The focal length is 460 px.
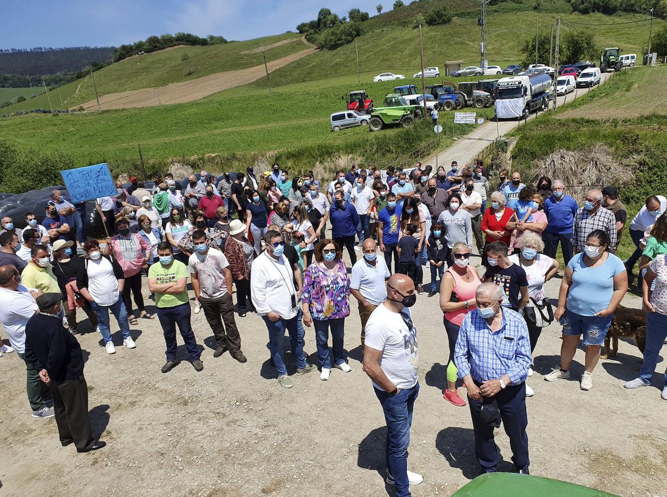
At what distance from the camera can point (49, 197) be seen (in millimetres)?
14211

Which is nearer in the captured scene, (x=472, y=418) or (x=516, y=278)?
(x=472, y=418)

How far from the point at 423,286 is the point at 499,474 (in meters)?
6.12

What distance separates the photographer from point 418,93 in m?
40.2

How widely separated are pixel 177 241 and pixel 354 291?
457 centimetres

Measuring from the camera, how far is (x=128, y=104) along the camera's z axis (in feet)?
251

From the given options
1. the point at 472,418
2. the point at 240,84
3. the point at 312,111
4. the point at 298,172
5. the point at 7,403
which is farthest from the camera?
the point at 240,84

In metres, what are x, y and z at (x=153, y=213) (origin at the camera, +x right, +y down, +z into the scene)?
(-3.98, -0.77, 10.26)

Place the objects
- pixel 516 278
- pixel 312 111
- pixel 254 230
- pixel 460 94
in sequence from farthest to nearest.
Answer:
pixel 312 111
pixel 460 94
pixel 254 230
pixel 516 278

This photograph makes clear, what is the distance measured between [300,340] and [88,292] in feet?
11.1

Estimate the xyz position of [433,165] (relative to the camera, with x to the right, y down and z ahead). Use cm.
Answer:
(465, -383, 2153)

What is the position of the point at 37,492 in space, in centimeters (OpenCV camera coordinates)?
(-285, 235, 446)

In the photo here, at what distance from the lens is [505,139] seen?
20406 millimetres

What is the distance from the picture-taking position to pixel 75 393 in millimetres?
4883

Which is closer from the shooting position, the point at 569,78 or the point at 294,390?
the point at 294,390

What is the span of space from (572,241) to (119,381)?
7320 millimetres

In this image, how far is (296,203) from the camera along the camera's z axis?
11.3 metres

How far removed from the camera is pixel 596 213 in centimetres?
684

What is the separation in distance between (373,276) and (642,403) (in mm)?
3206

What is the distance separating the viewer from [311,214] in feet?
31.8

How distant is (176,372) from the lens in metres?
6.46

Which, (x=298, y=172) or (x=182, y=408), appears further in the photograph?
(x=298, y=172)

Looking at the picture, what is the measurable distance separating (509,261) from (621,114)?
21.9 meters
